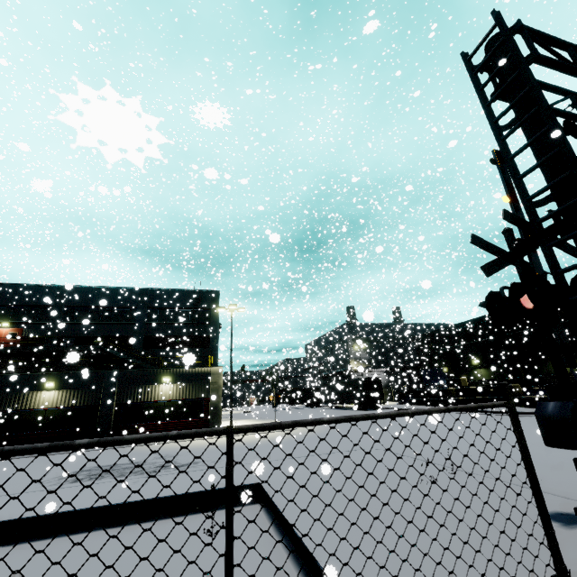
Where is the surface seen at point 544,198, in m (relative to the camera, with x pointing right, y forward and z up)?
(4.55, 5.14, 1.60)

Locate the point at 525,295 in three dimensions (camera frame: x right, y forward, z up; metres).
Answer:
(4.35, 5.30, -0.12)

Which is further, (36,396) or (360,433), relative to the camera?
(36,396)

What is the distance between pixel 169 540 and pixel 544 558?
6.31 metres

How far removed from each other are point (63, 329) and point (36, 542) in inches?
1171

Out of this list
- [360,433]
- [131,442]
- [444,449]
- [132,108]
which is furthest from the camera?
[360,433]

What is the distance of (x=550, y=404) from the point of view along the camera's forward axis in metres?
4.95

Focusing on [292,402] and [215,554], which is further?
[292,402]

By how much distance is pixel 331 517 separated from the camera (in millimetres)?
5219

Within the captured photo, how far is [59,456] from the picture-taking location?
54.1 feet

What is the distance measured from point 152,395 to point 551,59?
27005 mm

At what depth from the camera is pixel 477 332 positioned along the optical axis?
133ft

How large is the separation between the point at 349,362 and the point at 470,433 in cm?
4031

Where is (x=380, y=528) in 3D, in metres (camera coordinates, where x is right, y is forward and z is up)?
(1.50, 4.67, -3.89)

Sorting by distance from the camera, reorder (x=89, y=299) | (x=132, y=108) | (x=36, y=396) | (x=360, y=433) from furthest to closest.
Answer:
(x=89, y=299) > (x=36, y=396) > (x=360, y=433) > (x=132, y=108)

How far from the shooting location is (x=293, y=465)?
937 centimetres

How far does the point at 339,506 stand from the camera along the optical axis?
5.72 metres

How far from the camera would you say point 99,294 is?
32.0 metres

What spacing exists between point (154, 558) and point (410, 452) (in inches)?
383

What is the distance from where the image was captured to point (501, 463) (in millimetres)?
8945

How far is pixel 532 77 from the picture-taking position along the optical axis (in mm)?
5250

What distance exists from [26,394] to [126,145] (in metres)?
28.8

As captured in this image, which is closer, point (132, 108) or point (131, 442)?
point (132, 108)
